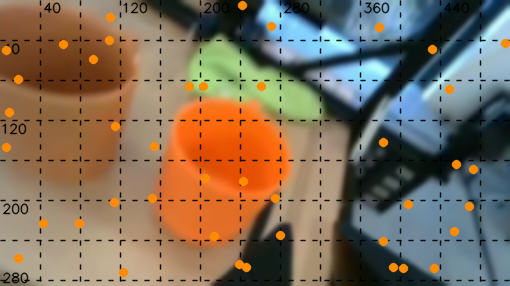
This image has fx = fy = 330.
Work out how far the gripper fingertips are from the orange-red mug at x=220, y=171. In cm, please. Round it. 19 cm
